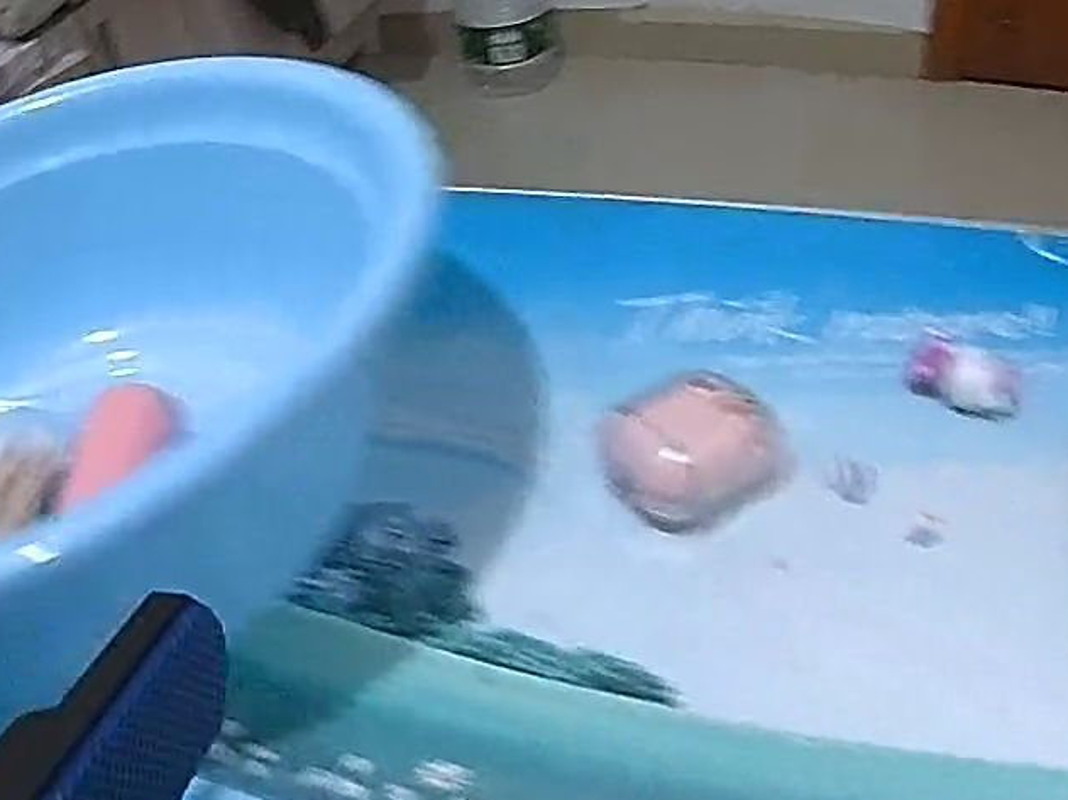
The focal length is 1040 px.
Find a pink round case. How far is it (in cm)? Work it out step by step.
Position in the image: (681, 455)
Endpoints: (618, 497), (762, 402)
Span in the image = √((762 - 618)² + (497 - 402)²) = 173 px
Physical span ≈ 4.9 cm
Distance = focal length · physical span / span in the image = 1040 · 4.9 / 173 = 29.5 cm
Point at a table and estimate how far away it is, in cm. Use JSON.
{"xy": [662, 706], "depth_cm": 24.2}
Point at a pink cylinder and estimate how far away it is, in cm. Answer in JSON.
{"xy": [115, 443], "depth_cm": 27.7}
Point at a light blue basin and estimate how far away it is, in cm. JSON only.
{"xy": [251, 219], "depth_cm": 34.3}
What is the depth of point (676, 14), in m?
1.725
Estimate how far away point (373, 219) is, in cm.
28.7
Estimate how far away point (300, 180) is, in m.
0.328
